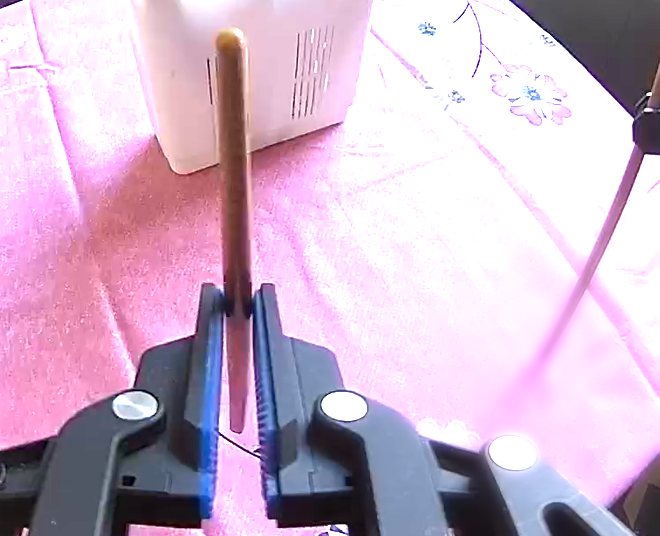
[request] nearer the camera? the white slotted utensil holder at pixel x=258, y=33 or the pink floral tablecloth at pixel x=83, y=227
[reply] The white slotted utensil holder.
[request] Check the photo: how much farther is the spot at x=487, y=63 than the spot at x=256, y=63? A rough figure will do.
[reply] 144 millimeters.
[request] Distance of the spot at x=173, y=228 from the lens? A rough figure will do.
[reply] 319 millimeters.
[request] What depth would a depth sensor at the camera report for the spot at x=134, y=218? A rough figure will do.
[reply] 318 millimeters.
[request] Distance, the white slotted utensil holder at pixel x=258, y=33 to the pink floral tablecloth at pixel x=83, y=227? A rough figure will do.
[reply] 162 millimeters.
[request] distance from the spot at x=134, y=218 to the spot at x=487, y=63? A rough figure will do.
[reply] 310 millimeters.
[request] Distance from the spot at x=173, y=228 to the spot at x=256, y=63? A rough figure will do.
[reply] 112 millimeters.
